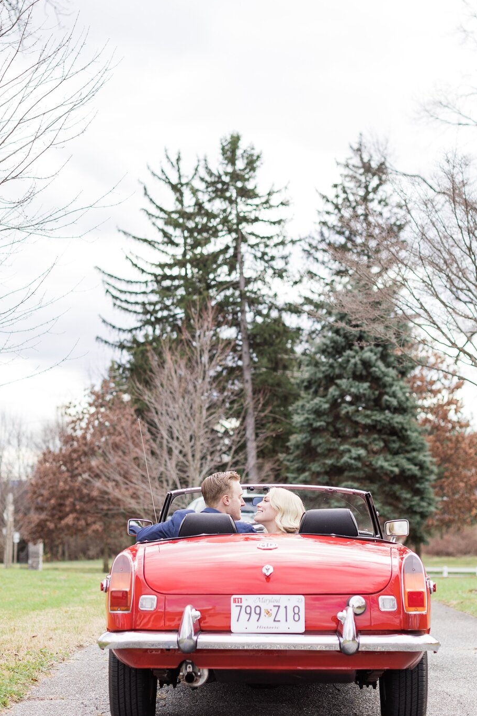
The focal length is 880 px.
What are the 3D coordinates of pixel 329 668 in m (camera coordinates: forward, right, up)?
(4.14, 0.42, -1.43)

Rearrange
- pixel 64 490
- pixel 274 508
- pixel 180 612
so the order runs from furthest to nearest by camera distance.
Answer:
1. pixel 64 490
2. pixel 274 508
3. pixel 180 612

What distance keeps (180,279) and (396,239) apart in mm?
25130

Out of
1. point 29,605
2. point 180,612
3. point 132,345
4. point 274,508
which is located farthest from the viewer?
point 132,345

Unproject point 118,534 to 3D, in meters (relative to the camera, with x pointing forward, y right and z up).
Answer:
(34.42, -4.61, -6.78)

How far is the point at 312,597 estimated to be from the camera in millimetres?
4243

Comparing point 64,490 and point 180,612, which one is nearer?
point 180,612

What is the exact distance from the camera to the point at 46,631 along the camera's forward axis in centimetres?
888

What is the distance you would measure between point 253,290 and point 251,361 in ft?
10.1

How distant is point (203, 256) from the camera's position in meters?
37.4

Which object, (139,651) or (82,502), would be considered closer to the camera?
(139,651)

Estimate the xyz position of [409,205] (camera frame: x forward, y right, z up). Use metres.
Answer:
(12.98, 2.53, 2.26)

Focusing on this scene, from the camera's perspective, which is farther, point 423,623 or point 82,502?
point 82,502

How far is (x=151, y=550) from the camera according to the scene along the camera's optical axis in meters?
4.63

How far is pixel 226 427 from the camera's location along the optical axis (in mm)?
29761

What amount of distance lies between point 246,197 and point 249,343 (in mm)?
6551

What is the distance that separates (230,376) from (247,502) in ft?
87.6

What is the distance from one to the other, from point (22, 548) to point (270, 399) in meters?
19.0

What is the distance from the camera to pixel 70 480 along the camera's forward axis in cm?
3183

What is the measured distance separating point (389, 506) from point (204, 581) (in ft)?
83.9

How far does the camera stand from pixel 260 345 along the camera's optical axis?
124 ft

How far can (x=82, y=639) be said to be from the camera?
27.9 ft

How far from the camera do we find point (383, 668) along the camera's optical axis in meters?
4.19
